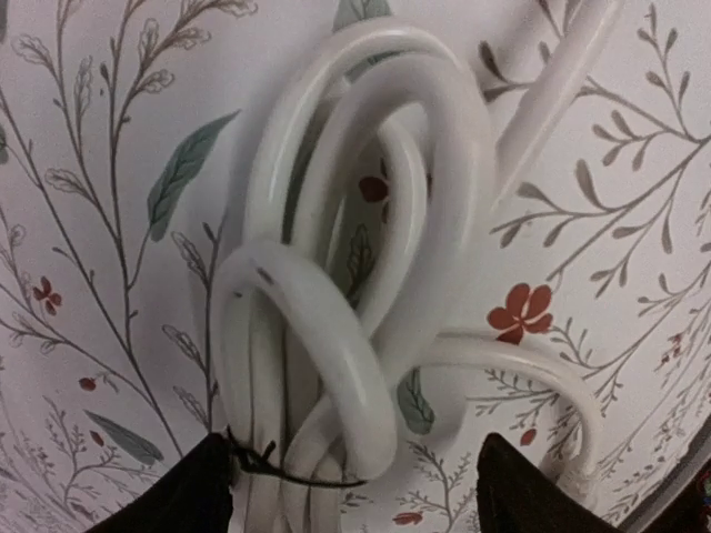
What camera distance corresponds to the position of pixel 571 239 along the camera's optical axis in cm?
8.0

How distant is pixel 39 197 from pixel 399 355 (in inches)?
3.80

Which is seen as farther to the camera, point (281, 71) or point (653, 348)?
point (653, 348)

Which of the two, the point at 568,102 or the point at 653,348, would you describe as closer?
the point at 568,102

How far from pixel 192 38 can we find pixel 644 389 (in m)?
0.169

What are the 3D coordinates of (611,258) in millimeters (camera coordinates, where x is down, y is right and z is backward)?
(-1, 67, -82)

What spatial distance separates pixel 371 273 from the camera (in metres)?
0.082

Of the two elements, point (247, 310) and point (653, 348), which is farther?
point (653, 348)

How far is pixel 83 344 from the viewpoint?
9.4cm

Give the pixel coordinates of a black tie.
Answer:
[263, 464]

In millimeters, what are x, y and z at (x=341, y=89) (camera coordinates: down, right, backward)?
(-33, -2, -68)

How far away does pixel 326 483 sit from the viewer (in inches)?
3.40

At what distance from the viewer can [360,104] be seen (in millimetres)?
60

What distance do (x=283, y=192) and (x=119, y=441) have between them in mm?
117

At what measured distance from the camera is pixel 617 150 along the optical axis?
71 mm

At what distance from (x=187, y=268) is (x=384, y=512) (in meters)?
0.116

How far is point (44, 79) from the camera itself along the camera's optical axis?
2.50 inches

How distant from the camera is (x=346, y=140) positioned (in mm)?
64
